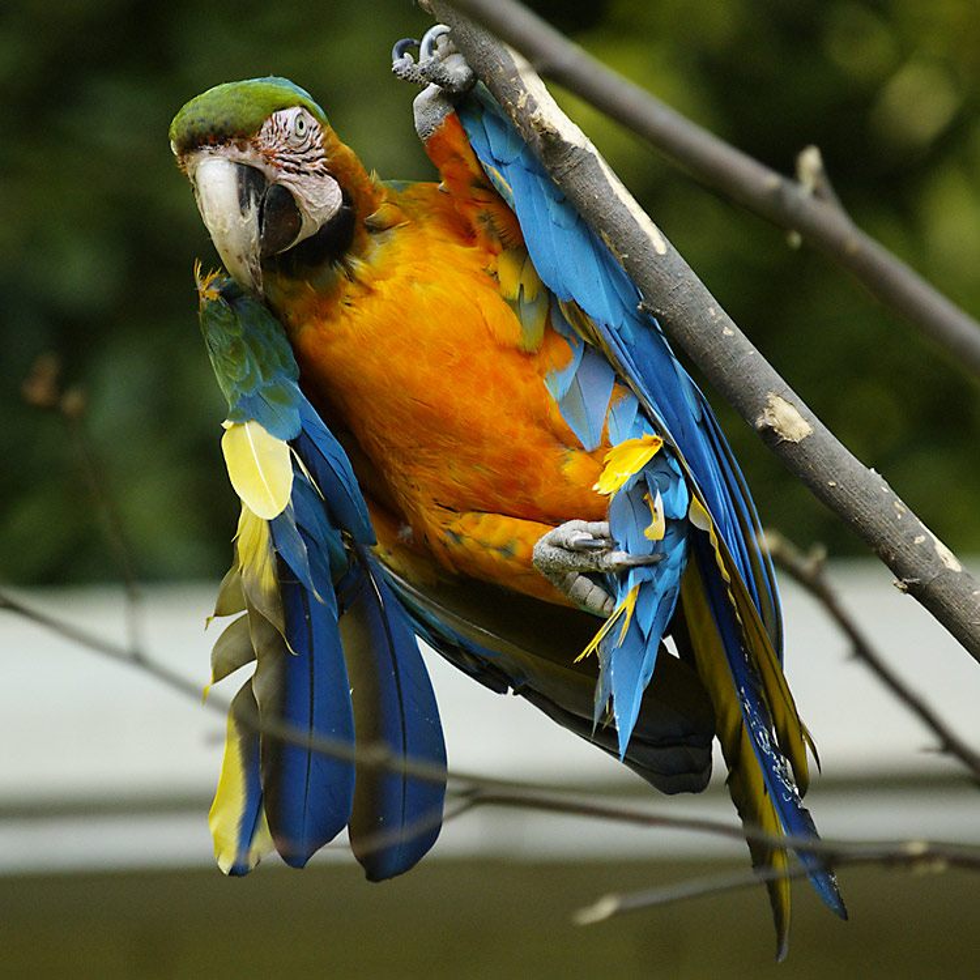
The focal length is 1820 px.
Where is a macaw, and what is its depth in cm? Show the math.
Pixel: (497, 447)
Edges: (242, 81), (836, 911)
Size in pixels = sqrt((836 - 242)**2 + (911 - 81)**2) = 1021 px
True size ~ 58.0 cm
Distance from the camera = focal length * true size / size in pixels = 1820 * 58.0 / 1021 = 103.4 cm
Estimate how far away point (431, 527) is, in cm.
107.2
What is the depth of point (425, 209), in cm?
107.6
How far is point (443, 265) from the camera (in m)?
1.041
